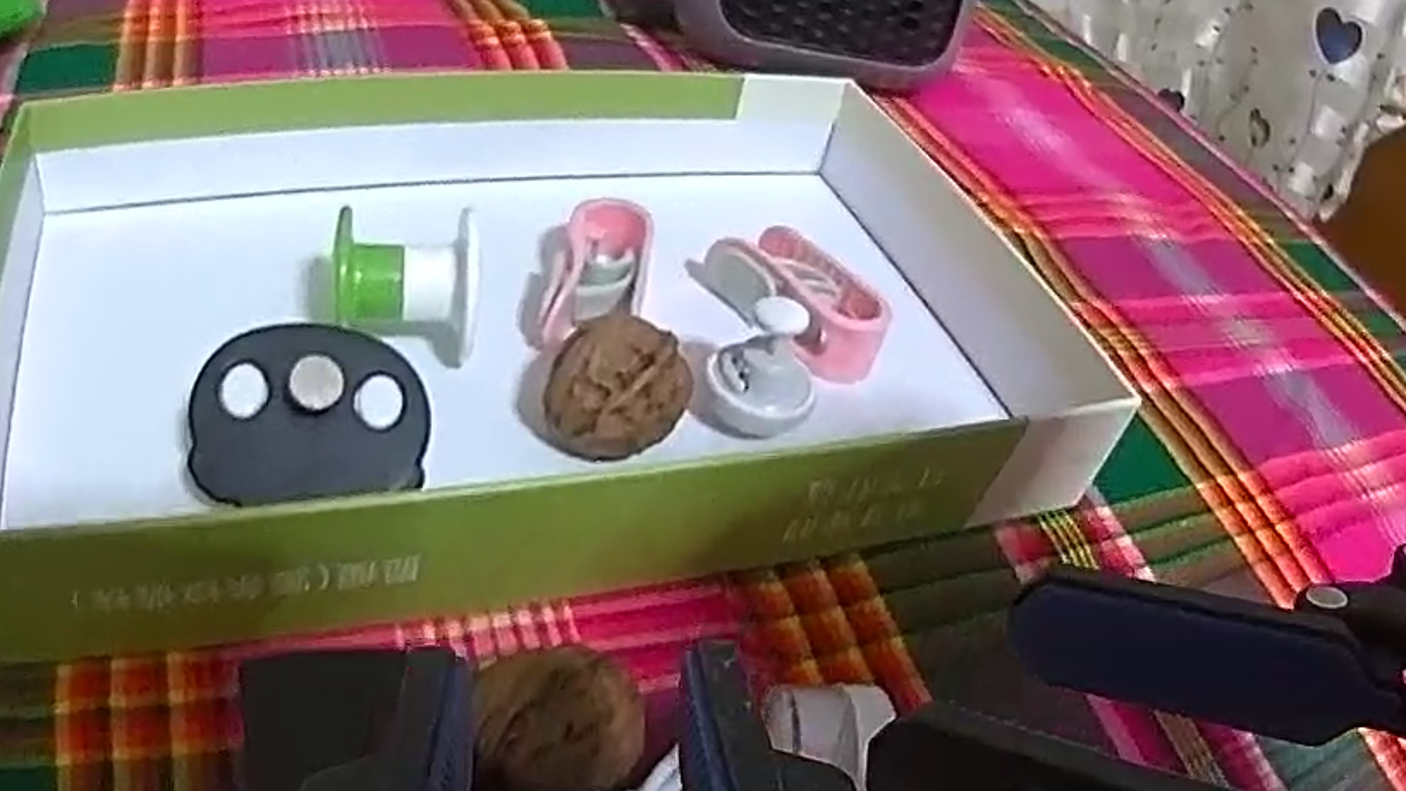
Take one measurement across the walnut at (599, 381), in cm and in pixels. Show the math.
Real size ≈ 2.8 cm
Opposite edges: (556, 356), (676, 425)
Size in pixels = √((676 − 556)² + (425 − 356)²) = 138 px
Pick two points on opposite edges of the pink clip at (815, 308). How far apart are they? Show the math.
Real size ≈ 4.7 cm
Opposite edges: (732, 239), (876, 359)
Size in pixels = √((876 − 732)² + (359 − 239)²) = 187 px
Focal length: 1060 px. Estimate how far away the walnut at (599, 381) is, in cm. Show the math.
Depth = focal length × real size / size in pixels = 1060 × 2.8 / 138 = 21.5 cm
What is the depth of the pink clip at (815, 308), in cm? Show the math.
Depth = focal length × real size / size in pixels = 1060 × 4.7 / 187 = 26.6 cm
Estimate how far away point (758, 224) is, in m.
0.304
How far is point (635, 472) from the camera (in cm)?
17.4
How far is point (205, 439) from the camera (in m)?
0.191
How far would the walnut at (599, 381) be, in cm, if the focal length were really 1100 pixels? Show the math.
Depth = focal length × real size / size in pixels = 1100 × 2.8 / 138 = 22.3 cm
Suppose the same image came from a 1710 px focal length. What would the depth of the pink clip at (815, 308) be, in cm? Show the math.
Depth = focal length × real size / size in pixels = 1710 × 4.7 / 187 = 43.0 cm
